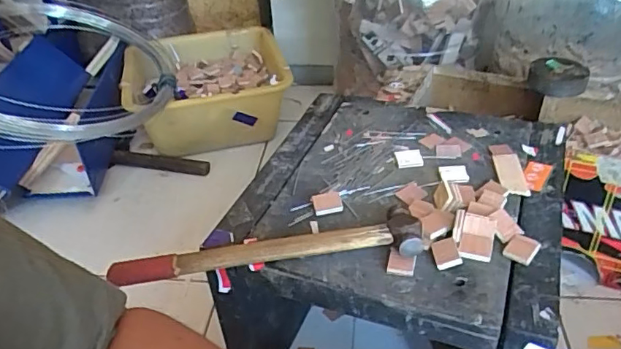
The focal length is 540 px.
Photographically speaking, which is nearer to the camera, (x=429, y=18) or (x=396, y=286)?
(x=396, y=286)

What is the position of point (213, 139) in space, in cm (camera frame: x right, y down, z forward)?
(-16.0, -5.8, 88.8)

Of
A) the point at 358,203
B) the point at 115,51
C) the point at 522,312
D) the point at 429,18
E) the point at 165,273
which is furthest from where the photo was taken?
the point at 115,51

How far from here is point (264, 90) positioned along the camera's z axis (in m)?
0.826

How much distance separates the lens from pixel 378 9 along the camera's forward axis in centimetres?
75.9

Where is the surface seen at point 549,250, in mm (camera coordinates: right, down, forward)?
(184, 59, 413)

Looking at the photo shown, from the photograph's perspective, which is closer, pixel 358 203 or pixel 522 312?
pixel 522 312

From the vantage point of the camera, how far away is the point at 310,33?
993mm

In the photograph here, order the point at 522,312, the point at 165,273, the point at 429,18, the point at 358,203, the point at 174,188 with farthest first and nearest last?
1. the point at 174,188
2. the point at 429,18
3. the point at 358,203
4. the point at 165,273
5. the point at 522,312

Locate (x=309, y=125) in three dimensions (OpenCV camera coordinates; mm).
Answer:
(-1, -53, 583)

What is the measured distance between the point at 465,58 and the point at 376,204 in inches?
16.97

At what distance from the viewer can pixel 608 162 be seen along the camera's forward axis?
1.839ft

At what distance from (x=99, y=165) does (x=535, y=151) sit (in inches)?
26.61

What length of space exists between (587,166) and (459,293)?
0.281m

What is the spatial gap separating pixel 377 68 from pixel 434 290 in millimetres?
490

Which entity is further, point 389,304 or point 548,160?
point 548,160

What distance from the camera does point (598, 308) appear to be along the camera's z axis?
0.622 meters

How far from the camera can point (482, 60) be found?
0.829 m

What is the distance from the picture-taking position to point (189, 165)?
0.865 meters

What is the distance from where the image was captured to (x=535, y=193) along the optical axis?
46.8 cm

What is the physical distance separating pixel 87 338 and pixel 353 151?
34.0 cm

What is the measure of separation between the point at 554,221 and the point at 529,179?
2.08 inches

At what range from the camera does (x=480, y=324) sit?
1.209ft
